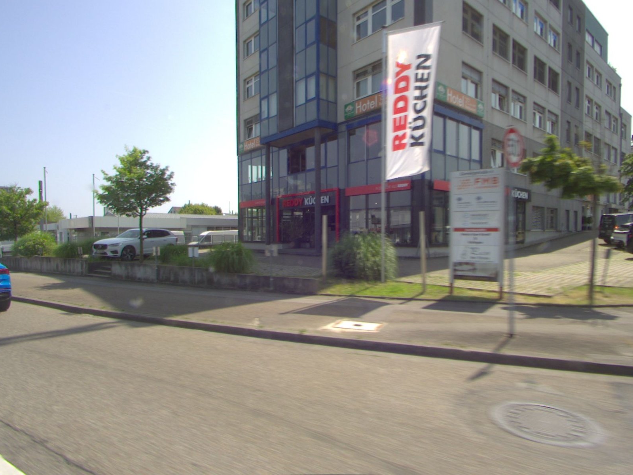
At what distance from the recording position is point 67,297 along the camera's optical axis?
1085 cm

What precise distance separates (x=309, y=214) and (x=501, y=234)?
19890 mm

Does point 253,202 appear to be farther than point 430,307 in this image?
Yes

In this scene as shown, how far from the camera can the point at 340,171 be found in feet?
74.9

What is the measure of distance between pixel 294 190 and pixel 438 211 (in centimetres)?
958

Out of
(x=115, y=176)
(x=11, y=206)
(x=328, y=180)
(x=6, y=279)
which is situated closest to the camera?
(x=6, y=279)

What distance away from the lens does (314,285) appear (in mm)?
10558

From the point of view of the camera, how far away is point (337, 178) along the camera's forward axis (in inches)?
907

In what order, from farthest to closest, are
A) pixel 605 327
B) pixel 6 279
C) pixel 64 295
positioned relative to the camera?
pixel 64 295, pixel 6 279, pixel 605 327

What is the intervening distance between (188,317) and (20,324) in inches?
127

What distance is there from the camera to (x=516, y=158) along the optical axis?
5.66 metres

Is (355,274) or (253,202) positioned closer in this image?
(355,274)

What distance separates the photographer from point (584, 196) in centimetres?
798

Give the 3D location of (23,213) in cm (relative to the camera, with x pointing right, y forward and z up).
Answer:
(-1900, 2598, 151)

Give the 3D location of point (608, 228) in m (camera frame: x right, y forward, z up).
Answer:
(18.60, 24.02, 0.54)

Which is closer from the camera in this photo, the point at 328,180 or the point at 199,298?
the point at 199,298

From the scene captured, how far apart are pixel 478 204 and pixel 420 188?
977 cm

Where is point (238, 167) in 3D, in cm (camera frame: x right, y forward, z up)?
(-637, 3232, 554)

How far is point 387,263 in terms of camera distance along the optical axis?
39.1 feet

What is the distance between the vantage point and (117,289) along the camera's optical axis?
12.4m

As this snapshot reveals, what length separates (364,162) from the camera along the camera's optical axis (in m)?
21.4

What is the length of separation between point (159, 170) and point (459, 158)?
1453 centimetres

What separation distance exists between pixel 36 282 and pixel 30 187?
1606cm
